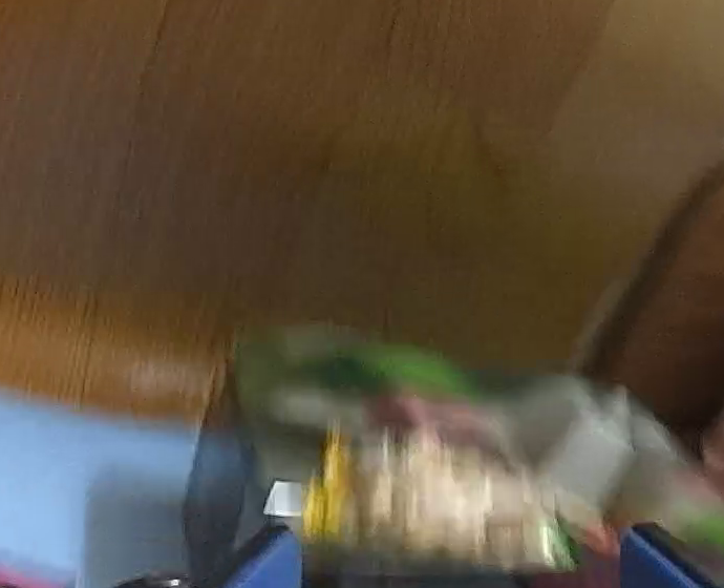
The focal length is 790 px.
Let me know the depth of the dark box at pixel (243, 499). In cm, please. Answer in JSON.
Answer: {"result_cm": 23.0}
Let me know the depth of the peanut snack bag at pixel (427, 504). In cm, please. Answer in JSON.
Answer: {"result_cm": 22.8}
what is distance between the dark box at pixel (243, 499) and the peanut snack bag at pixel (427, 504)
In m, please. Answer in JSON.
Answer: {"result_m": 0.056}
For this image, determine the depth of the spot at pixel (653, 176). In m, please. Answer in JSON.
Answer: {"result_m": 0.366}
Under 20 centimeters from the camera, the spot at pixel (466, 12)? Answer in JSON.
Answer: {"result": false}
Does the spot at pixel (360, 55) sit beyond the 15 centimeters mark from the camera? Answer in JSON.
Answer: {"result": true}
